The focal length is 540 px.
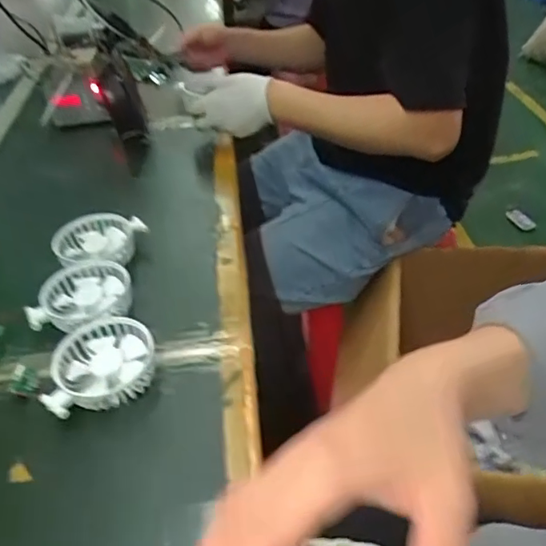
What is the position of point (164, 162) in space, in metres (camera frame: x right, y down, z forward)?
(-0.158, -0.160, 0.778)

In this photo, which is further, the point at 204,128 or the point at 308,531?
the point at 204,128

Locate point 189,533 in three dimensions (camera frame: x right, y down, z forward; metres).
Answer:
(-0.060, 0.188, 0.387)

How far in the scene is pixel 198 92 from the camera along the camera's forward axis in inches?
31.37

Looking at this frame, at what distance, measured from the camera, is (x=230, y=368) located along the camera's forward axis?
496 millimetres

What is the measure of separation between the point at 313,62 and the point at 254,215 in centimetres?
42.1

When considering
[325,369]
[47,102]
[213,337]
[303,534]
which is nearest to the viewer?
[303,534]

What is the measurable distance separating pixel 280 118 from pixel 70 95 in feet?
1.219

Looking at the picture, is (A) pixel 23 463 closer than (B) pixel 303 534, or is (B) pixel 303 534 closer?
(B) pixel 303 534

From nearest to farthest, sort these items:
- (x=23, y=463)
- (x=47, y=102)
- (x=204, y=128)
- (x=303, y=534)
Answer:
(x=303, y=534) < (x=23, y=463) < (x=204, y=128) < (x=47, y=102)

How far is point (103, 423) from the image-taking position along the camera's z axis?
0.466 meters

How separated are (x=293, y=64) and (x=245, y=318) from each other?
0.794 metres

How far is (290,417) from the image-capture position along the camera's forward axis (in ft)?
3.863

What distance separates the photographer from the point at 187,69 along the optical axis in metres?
1.035

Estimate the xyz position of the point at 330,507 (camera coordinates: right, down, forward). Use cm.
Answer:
(2.4, 9.9, 22.5)

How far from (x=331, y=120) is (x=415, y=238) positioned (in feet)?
0.831

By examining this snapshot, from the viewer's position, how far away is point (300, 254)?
0.862 metres

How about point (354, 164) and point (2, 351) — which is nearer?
point (2, 351)

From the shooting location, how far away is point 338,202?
2.894 ft

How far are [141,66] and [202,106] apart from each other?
27.3cm

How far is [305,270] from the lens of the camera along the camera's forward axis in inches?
34.41

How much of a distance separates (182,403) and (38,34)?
78.6cm

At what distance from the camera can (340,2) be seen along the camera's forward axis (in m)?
0.559
